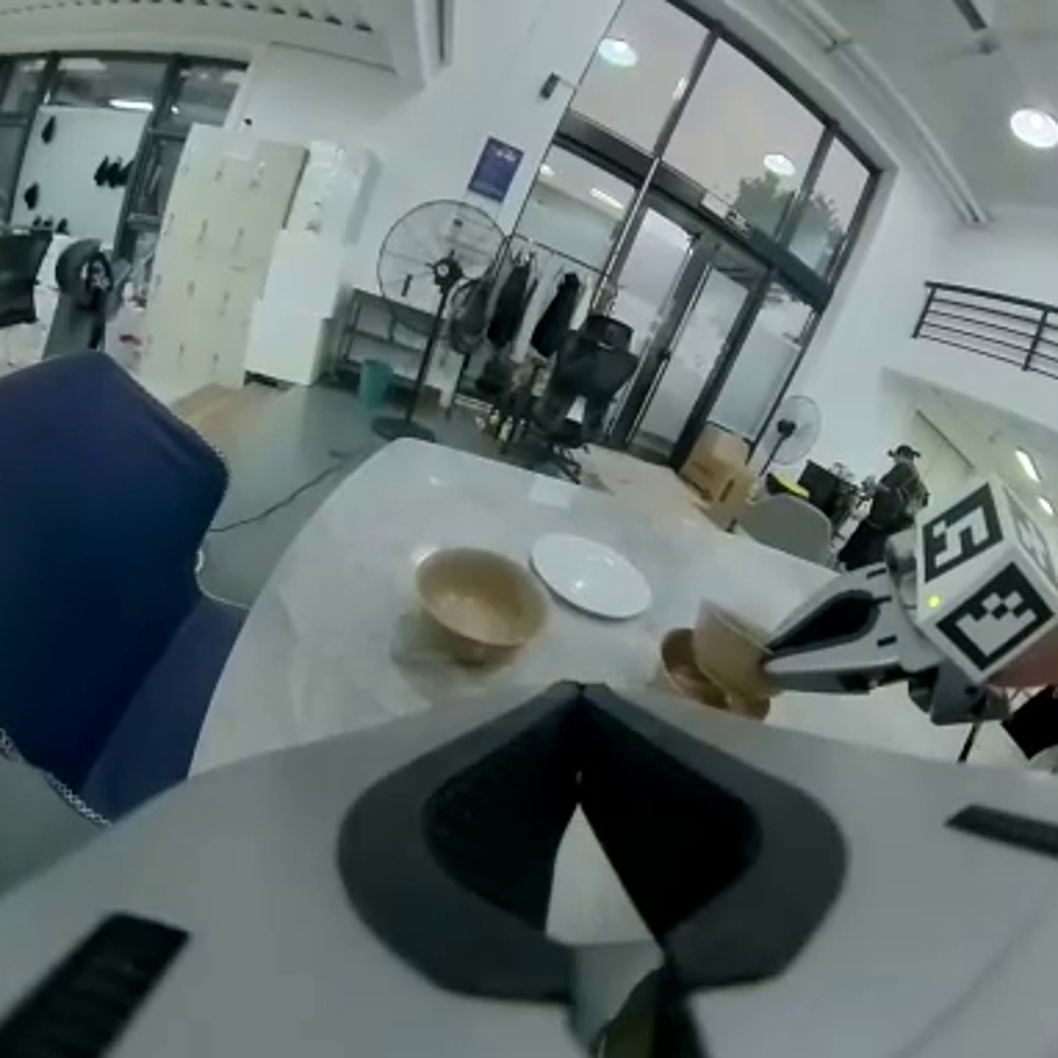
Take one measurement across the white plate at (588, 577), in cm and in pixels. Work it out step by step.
Actual size ≈ 15.7 cm
Edges: (533, 549), (650, 607)
Apparent size = √((650 − 533)² + (607 − 549)²) = 131 px
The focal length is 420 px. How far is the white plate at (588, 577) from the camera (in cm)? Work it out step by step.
Distance = focal length × actual size ÷ apparent size = 420 × 15.7 ÷ 131 = 50.3 cm
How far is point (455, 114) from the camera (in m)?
2.478
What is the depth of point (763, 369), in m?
4.508
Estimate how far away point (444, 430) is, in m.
2.920
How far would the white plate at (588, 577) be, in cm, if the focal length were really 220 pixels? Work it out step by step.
Distance = focal length × actual size ÷ apparent size = 220 × 15.7 ÷ 131 = 26.4 cm
